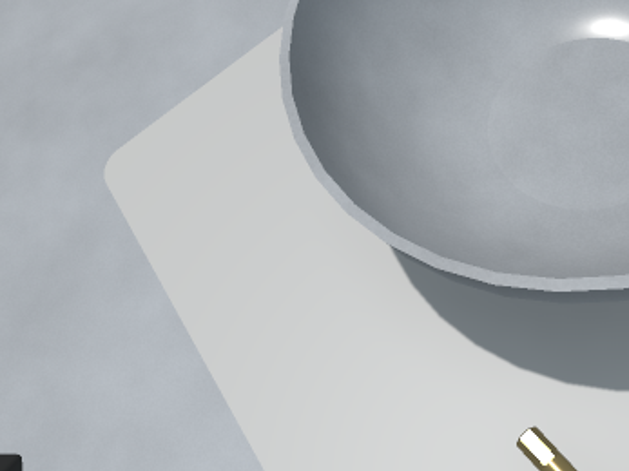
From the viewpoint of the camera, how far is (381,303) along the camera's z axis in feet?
0.86

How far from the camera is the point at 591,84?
262 millimetres

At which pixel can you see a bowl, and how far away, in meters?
(604, 67), 0.263 meters

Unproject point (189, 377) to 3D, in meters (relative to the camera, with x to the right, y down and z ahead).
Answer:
(-0.041, 0.047, 0.278)

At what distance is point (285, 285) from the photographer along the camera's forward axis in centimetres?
27.8

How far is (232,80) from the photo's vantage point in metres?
0.32

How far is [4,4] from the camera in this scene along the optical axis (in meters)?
0.39

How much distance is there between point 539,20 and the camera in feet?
0.91

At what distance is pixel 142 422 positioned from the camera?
0.28 meters

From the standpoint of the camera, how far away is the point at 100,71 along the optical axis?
35.3cm

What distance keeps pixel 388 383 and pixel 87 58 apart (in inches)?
7.99

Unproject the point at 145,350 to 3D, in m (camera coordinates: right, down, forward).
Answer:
(-0.058, 0.040, 0.288)
